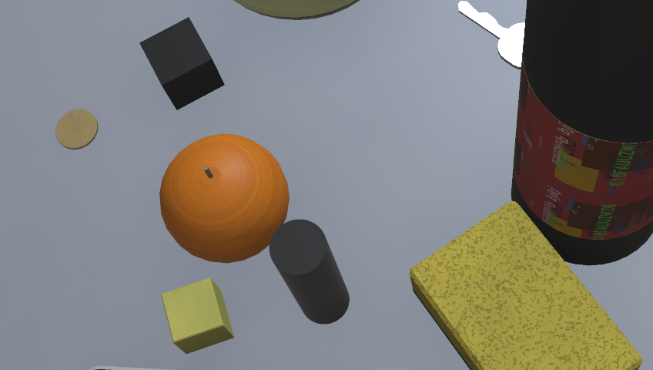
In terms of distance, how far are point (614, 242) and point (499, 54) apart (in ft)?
0.438

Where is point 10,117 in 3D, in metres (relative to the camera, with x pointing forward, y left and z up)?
(0.595, 0.182, 0.039)

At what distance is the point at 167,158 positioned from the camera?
0.572 meters

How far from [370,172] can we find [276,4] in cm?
11.5

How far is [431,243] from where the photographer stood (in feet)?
1.750

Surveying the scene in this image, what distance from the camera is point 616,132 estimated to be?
14.69 inches

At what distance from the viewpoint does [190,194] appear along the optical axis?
1.632 feet

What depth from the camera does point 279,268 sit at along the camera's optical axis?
448mm

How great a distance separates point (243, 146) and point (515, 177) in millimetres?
133

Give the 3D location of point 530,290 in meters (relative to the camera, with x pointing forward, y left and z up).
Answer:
(0.485, -0.095, -0.050)

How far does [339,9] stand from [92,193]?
0.169 meters

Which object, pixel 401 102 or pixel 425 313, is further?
pixel 401 102

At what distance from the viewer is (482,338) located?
480mm

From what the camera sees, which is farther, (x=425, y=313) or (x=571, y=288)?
(x=425, y=313)

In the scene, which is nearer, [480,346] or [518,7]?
[480,346]

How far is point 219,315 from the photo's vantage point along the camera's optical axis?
507mm

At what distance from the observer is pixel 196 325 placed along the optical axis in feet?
1.662

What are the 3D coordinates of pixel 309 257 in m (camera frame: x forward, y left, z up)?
(0.448, 0.007, -0.031)

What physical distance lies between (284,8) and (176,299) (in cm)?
18.0

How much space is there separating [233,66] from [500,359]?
8.96 inches

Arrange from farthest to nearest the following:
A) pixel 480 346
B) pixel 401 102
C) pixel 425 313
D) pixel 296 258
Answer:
pixel 401 102
pixel 425 313
pixel 480 346
pixel 296 258

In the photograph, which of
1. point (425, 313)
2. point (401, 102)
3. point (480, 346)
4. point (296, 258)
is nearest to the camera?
point (296, 258)

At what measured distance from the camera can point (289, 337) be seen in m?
0.525
